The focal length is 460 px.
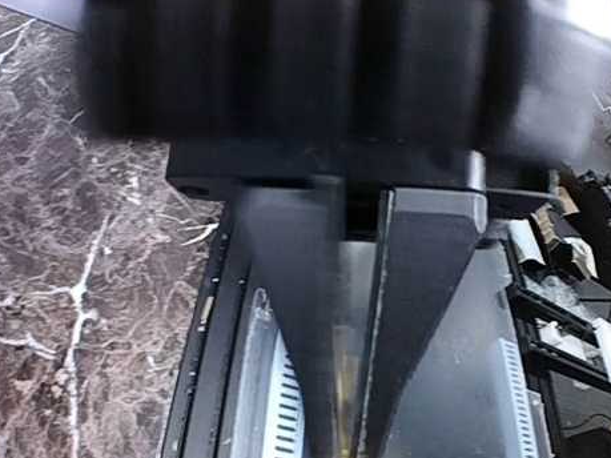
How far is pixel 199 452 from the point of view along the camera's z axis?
0.344 meters

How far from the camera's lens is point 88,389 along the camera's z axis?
1.094 ft

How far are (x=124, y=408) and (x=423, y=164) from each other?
0.342 m

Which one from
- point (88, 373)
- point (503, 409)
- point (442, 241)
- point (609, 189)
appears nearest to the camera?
point (442, 241)

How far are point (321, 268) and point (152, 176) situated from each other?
46.6 cm

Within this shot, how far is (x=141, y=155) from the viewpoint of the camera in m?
0.534

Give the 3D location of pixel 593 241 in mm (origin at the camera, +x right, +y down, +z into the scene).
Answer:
(2158, 60, 2970)

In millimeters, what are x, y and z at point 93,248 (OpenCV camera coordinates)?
(-210, 16, 422)

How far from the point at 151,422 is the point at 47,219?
22.7 centimetres

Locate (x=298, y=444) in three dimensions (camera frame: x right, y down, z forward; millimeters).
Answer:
(-8, 198, 391)

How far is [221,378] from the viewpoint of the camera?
1.325ft

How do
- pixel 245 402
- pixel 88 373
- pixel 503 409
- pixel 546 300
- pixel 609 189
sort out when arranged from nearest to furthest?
pixel 88 373, pixel 245 402, pixel 503 409, pixel 546 300, pixel 609 189

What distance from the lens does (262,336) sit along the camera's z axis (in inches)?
17.76

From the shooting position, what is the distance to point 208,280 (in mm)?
467

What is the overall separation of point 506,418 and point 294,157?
23.51 inches

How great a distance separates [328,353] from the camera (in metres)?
0.100

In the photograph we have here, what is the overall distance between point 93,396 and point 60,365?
3.9cm

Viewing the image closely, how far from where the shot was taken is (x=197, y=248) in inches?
19.16

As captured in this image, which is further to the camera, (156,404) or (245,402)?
(245,402)

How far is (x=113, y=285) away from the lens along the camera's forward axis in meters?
0.408

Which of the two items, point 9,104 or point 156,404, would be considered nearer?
point 156,404

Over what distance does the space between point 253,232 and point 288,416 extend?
0.354 metres

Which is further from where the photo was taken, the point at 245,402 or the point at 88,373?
the point at 245,402
